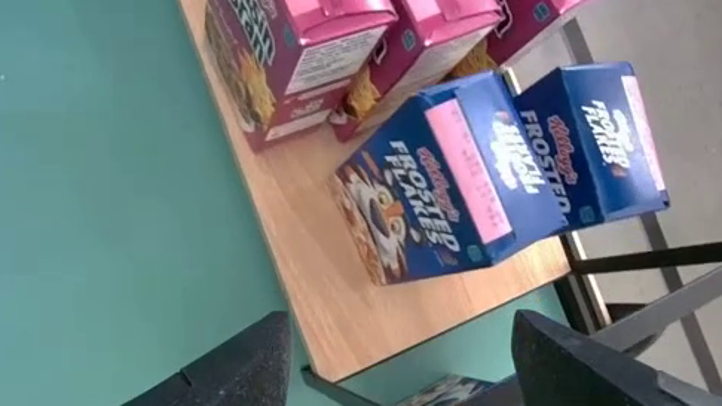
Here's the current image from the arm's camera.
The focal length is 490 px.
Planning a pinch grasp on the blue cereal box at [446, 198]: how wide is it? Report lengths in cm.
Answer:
7.3
